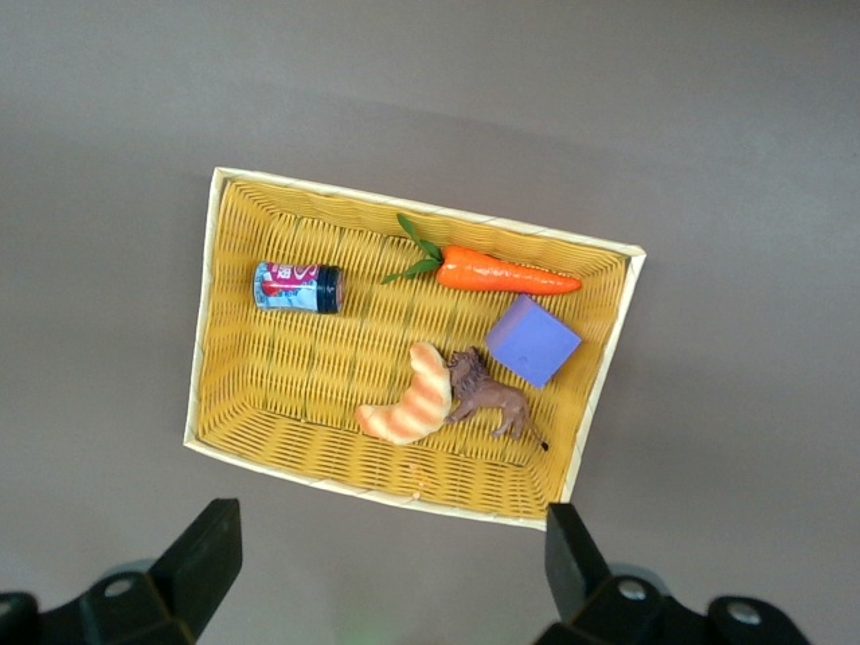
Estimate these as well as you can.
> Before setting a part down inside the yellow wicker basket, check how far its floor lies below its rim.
6.2 centimeters
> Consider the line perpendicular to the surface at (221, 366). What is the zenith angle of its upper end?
69 deg
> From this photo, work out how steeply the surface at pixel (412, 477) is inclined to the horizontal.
63 deg
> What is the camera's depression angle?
78 deg
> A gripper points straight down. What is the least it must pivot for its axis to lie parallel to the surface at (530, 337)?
86 deg
